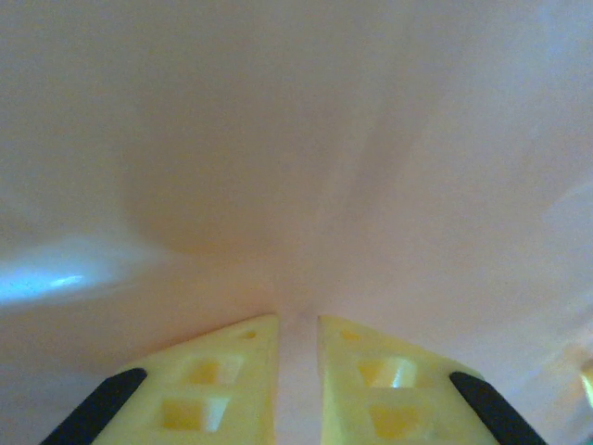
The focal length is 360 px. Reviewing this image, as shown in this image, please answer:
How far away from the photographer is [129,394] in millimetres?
58

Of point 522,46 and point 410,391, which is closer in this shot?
point 410,391

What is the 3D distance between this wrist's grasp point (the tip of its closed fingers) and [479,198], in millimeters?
64

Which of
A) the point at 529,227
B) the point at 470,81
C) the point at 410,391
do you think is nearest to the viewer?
the point at 410,391

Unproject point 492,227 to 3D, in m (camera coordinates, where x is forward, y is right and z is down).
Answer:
(0.114, 0.063, 0.002)

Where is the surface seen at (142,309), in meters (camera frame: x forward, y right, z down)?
(0.074, -0.031, 0.018)

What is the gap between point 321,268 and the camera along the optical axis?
90 mm

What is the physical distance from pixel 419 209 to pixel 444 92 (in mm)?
30

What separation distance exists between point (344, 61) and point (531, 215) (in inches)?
3.75

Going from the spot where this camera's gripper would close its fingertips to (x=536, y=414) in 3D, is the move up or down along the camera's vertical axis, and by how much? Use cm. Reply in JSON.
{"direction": "down", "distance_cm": 12.3}

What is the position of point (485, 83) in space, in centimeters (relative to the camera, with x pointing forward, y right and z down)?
(8.2, 4.4, -3.1)

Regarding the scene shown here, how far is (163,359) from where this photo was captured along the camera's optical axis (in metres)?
0.07

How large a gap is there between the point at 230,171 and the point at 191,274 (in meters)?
0.02

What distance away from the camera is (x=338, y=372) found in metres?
0.07

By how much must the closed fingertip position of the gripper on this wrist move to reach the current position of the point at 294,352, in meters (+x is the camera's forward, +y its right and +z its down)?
(0.007, -0.001, 0.008)

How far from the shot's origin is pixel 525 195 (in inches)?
4.48

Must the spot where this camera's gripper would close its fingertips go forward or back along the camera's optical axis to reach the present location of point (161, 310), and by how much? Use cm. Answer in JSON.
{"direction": "back", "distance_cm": 1.9}

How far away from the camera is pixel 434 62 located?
7.3 cm

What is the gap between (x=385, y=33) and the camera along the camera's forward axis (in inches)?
2.57

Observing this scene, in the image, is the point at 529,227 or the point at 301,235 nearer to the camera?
the point at 301,235

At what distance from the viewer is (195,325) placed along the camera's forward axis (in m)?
0.08

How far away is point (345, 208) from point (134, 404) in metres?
0.06

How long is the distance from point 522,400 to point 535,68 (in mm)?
239

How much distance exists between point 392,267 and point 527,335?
0.13m

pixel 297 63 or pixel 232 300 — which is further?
pixel 232 300

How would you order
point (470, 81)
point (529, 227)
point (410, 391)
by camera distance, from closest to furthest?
point (410, 391), point (470, 81), point (529, 227)

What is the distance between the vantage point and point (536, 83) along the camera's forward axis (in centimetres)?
9.0
